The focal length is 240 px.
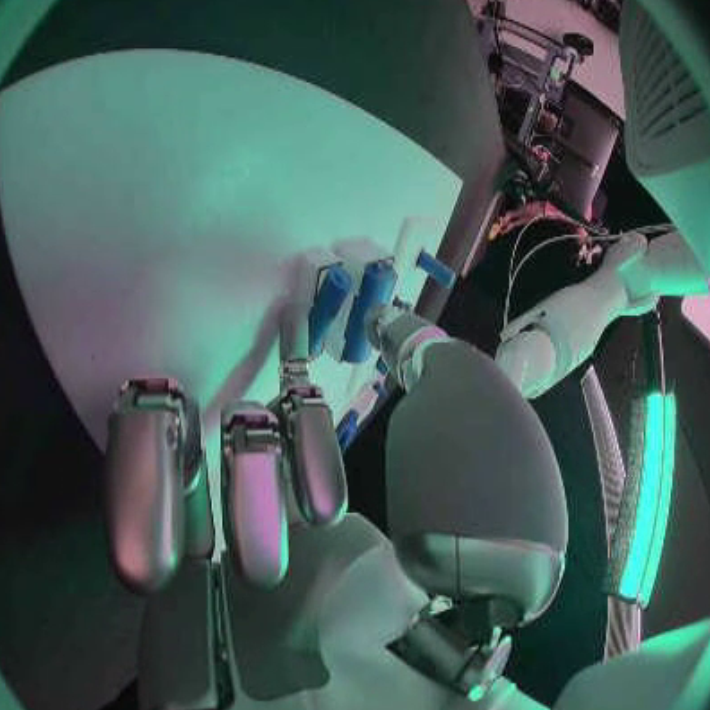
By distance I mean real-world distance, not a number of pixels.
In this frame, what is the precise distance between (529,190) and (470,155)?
426 millimetres

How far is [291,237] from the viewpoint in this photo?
110mm

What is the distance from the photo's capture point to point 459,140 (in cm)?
21.5

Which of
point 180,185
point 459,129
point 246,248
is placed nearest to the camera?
point 180,185

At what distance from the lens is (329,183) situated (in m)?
0.111

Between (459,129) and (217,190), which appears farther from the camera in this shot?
(459,129)

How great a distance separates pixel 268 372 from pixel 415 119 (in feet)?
0.560

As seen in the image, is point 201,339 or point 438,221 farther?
point 438,221

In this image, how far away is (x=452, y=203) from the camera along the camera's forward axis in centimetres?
28.7

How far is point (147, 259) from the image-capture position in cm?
5.9

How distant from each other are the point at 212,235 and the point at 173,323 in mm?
31

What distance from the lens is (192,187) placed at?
0.062 meters

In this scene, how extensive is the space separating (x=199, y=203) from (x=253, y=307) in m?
0.050

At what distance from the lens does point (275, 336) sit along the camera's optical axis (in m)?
0.133

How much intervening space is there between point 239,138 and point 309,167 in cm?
3.7

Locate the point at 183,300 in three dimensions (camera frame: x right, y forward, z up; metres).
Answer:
(-0.065, 0.078, 0.018)

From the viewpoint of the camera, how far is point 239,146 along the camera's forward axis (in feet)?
0.223

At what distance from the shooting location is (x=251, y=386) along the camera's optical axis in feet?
0.443

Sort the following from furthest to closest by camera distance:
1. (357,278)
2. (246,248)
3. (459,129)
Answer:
(459,129) → (357,278) → (246,248)

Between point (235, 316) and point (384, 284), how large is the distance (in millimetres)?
89

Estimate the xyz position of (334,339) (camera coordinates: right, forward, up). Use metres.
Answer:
(-0.014, 0.169, 0.009)

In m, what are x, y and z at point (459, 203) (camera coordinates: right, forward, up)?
(0.157, 0.320, 0.183)

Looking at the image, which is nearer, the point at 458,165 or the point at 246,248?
the point at 246,248
